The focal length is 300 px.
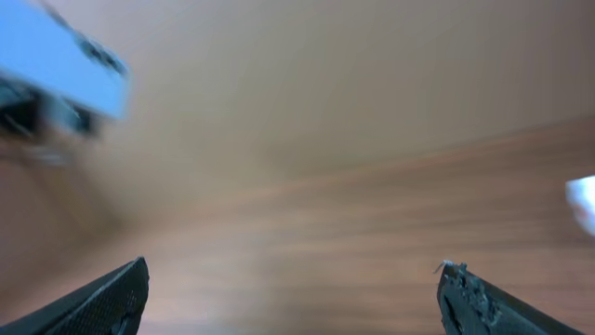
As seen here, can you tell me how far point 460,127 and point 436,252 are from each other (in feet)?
0.968

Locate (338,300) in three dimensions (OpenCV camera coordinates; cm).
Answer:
(5.2, 15.5, 35.0)

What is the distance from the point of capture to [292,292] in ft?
1.278

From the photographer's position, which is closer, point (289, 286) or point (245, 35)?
point (289, 286)

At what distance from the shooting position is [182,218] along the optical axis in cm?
79.2

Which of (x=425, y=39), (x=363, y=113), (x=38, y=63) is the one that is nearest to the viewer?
(x=38, y=63)

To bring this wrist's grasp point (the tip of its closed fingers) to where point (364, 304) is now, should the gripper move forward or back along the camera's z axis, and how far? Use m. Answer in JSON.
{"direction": "forward", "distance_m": 0.235}

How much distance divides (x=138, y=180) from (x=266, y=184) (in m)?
0.430

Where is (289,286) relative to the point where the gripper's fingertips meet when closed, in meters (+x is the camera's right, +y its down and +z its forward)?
(-0.006, 0.125, 0.308)

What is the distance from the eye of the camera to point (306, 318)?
342mm

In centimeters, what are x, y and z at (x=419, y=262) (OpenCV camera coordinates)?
(14.7, 11.3, 35.3)

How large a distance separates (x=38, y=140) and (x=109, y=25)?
0.521m

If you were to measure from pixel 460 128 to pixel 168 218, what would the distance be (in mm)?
745

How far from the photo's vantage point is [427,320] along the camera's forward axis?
28.6 centimetres

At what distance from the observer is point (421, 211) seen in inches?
17.26

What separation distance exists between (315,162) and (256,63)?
0.809 ft

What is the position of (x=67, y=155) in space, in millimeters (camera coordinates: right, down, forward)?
(-726, -35, 955)

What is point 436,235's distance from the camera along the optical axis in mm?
382

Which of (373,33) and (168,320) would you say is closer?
(168,320)

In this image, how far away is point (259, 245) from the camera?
20.72 inches

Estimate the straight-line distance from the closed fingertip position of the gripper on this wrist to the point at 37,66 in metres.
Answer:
0.287

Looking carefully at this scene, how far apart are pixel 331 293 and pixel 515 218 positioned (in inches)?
9.40

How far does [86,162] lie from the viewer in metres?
0.945

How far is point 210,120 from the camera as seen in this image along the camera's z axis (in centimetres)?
72.1

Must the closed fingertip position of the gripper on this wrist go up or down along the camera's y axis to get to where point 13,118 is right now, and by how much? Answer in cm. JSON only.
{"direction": "up", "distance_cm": 7.9}

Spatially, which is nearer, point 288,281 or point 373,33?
point 288,281

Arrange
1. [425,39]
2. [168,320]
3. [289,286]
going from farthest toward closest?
[425,39] > [168,320] > [289,286]
